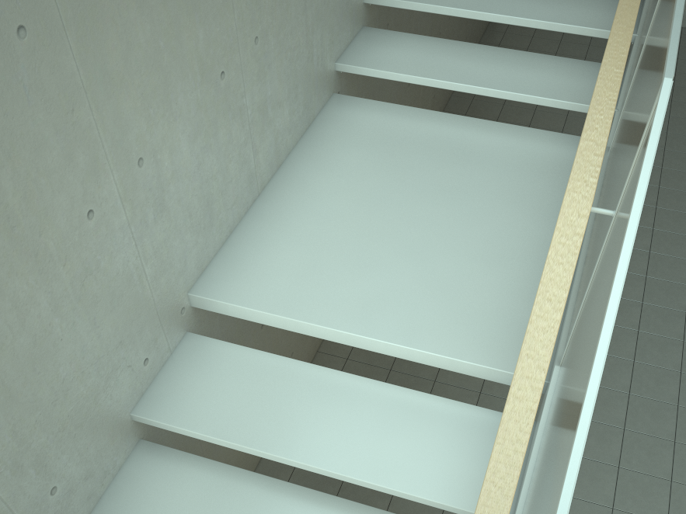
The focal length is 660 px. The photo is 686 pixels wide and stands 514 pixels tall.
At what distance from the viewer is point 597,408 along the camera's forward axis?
4317 millimetres

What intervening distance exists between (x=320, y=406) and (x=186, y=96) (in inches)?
47.6

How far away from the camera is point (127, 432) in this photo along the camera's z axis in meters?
2.54

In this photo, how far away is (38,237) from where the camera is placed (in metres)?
2.00

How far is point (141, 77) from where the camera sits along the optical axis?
7.86ft

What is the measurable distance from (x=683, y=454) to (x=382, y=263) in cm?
254

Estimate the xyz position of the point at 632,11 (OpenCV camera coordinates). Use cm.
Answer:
(110, -89, 287)

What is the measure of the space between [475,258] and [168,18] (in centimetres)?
146

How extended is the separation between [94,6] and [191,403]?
4.24 ft

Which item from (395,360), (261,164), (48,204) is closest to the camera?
(48,204)

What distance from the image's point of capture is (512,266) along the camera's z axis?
9.75 feet

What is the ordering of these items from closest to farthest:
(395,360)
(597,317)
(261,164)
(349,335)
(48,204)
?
(597,317), (48,204), (349,335), (261,164), (395,360)

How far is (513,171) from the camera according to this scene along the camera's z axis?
3.54 m

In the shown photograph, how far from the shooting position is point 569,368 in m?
1.99

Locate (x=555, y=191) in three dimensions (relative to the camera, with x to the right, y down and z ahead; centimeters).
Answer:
(102, -30, 341)

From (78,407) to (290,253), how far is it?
118 cm

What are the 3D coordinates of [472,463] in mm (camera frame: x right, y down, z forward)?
(479, 732, 2329)

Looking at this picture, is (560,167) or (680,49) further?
(680,49)

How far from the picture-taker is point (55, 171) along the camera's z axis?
2.05 meters

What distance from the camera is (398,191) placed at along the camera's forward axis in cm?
342

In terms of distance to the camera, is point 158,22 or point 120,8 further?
point 158,22

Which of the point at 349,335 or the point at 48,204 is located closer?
the point at 48,204

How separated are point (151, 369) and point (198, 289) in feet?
1.33
